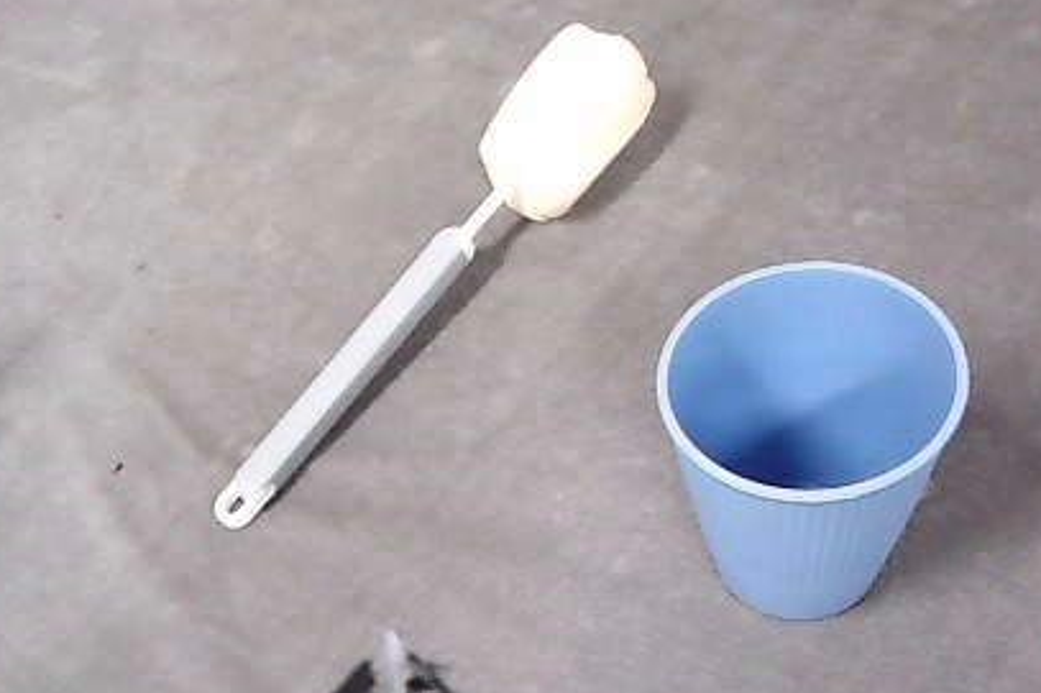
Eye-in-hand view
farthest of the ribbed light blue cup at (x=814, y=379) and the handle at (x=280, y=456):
The handle.
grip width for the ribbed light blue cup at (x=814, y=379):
81 mm.
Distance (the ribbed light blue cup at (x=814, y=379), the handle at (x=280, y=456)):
215 mm.
